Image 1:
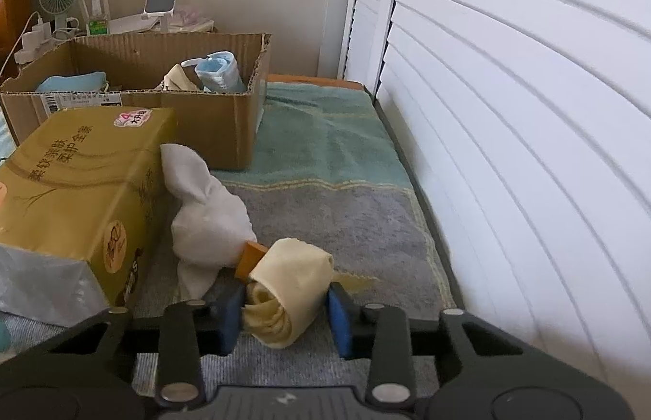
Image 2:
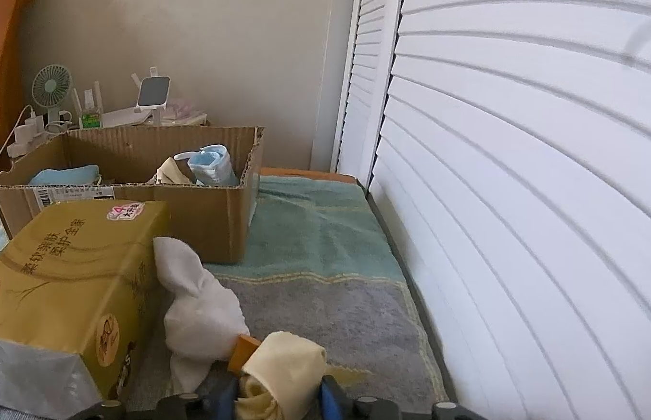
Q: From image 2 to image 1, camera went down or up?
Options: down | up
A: down
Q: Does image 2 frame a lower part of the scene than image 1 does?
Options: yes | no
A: no
